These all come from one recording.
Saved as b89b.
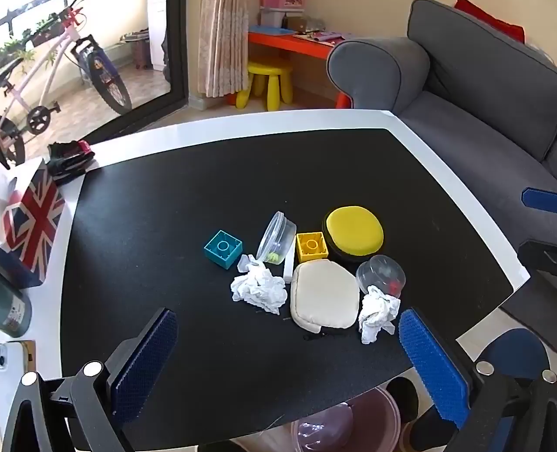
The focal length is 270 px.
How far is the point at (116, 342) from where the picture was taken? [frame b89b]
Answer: Roughly 0.227m.
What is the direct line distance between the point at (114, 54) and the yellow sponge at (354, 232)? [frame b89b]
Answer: Roughly 2.689m.
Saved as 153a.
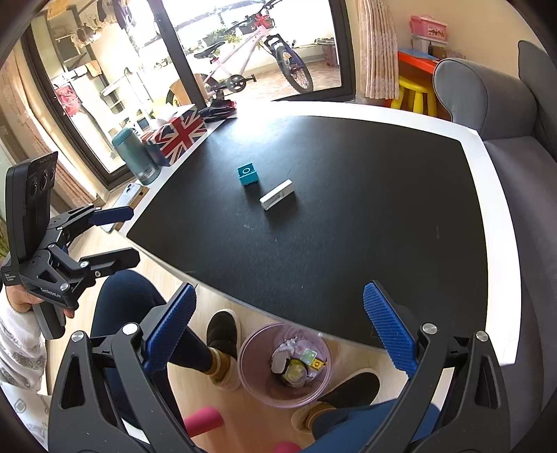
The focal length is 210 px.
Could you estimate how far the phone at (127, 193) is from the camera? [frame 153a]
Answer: Roughly 0.436m.
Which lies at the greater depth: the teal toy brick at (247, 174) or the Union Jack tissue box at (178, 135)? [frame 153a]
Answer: The Union Jack tissue box.
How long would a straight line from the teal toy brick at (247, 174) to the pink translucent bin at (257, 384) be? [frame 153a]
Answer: Roughly 0.479m.
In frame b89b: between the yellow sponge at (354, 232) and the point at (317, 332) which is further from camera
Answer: The yellow sponge at (354, 232).
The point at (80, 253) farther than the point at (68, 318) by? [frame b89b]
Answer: Roughly 0.059m.
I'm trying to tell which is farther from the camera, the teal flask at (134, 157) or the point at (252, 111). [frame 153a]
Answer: The point at (252, 111).
